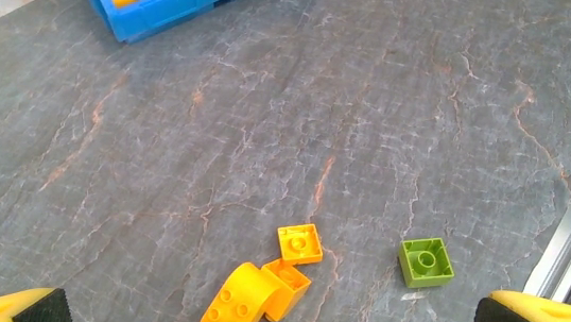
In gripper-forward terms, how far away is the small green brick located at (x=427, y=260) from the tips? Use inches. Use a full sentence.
Moving straight along its axis, the tool tip reaches the level of the small green brick located at (x=427, y=260) after 7.5 inches.
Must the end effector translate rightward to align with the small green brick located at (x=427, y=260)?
yes
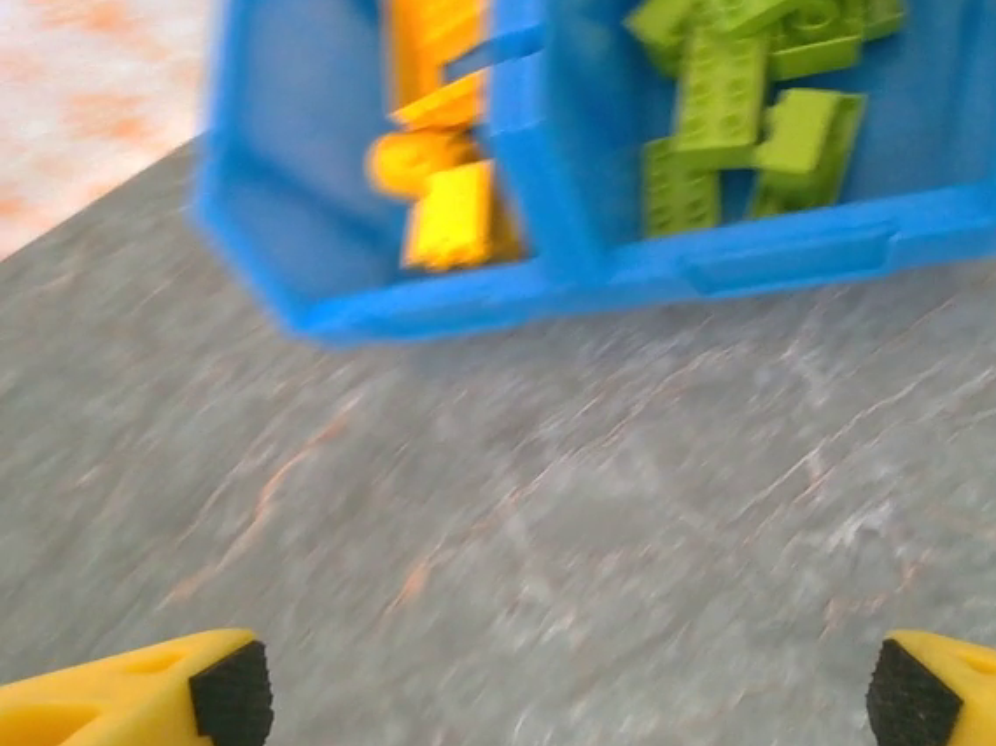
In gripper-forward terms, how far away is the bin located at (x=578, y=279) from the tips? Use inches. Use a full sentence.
Moving straight along its axis, the tool tip reaches the level of the bin located at (x=578, y=279) after 7.6 inches.
